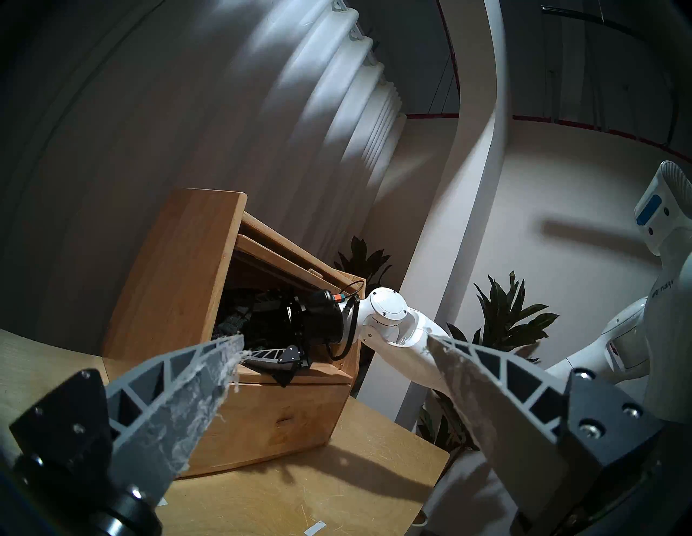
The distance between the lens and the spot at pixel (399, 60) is 3.09 m.
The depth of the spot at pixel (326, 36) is 1.40 m.
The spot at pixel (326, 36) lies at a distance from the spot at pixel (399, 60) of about 2.28 m.
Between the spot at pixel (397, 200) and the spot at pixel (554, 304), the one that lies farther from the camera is the spot at pixel (397, 200).
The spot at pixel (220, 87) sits 1.02 m from the camera.
